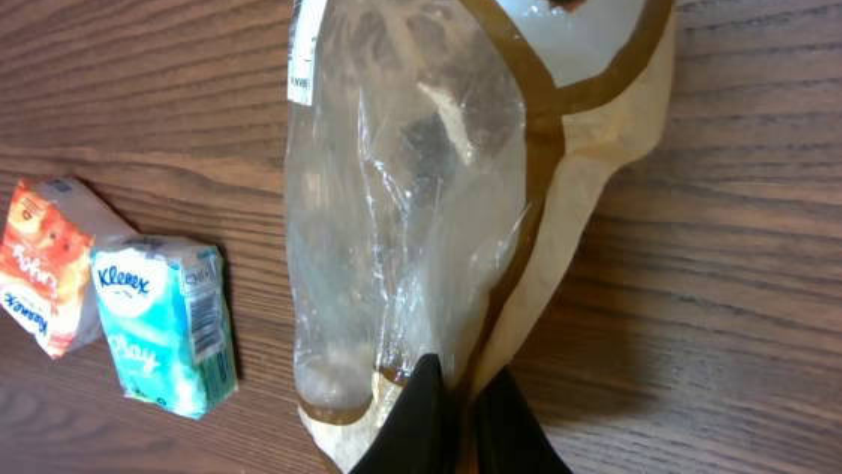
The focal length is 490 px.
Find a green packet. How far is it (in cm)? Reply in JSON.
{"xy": [158, 273], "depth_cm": 19.6}
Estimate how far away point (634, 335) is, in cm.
16.0
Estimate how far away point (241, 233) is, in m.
0.21
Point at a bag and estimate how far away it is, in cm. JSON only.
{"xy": [481, 41], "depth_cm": 9.8}
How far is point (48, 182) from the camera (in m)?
0.23
